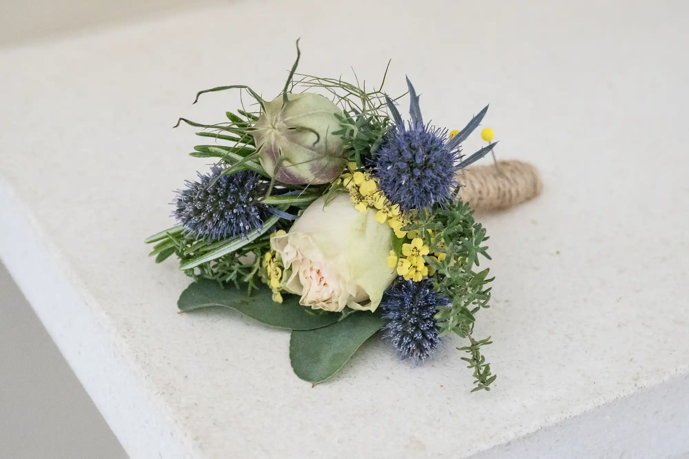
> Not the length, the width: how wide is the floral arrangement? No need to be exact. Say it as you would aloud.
nine centimetres
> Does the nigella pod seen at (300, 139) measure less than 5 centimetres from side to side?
yes
